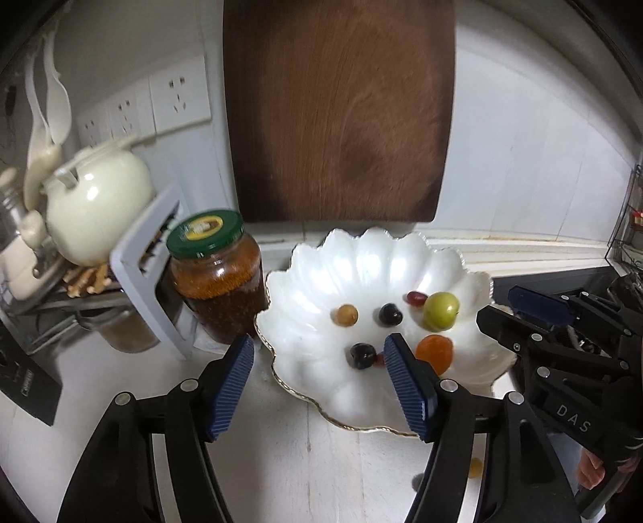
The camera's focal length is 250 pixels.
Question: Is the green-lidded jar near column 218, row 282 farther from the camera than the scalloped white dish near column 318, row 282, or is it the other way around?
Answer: The scalloped white dish.

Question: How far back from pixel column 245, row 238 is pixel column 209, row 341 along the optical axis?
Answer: 40 mm.

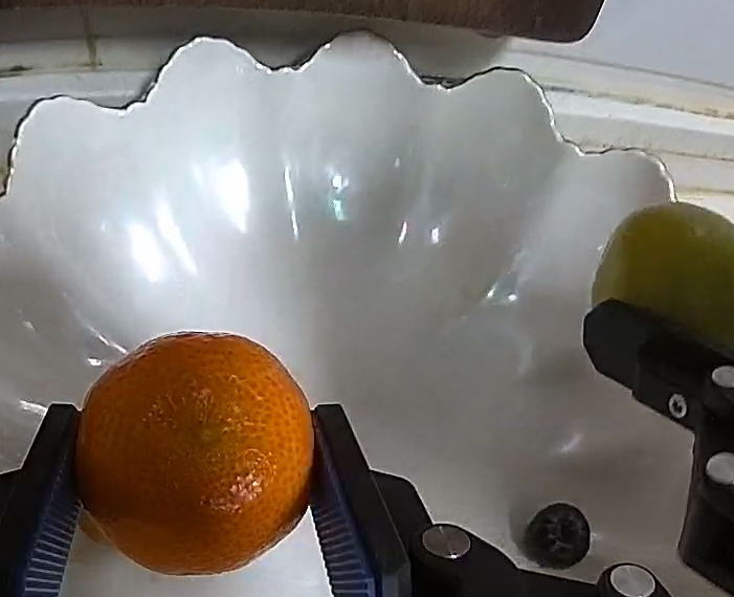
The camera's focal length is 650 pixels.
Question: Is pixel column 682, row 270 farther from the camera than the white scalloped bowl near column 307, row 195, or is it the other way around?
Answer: The white scalloped bowl near column 307, row 195.

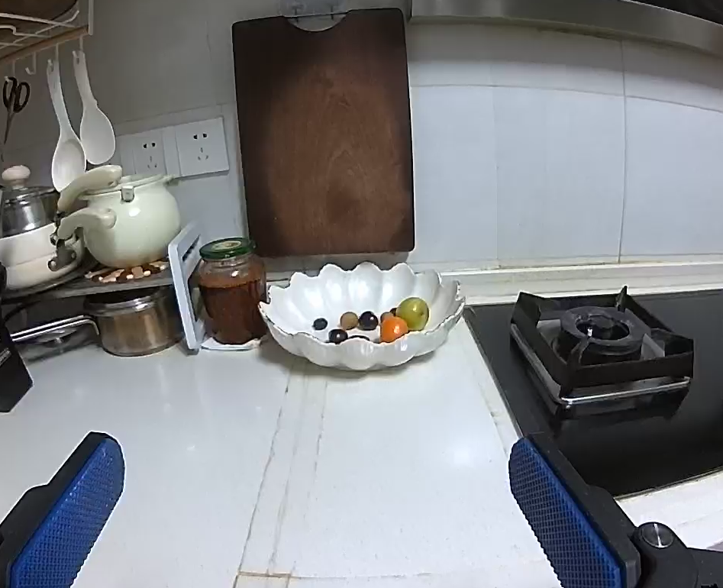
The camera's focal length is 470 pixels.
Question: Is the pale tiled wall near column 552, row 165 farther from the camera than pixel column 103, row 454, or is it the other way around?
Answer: The pale tiled wall near column 552, row 165.

